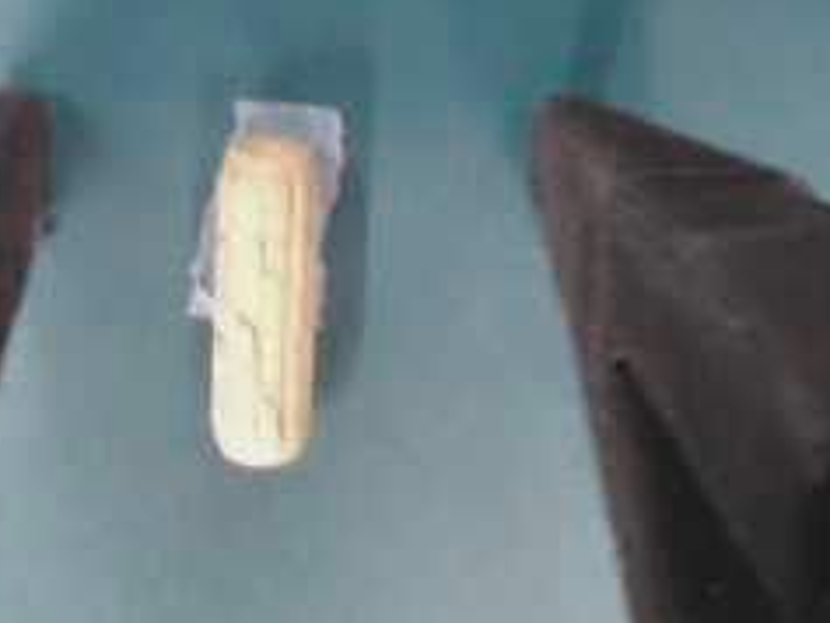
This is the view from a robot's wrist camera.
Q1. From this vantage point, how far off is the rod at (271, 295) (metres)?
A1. 0.183

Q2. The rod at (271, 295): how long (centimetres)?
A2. 3.0

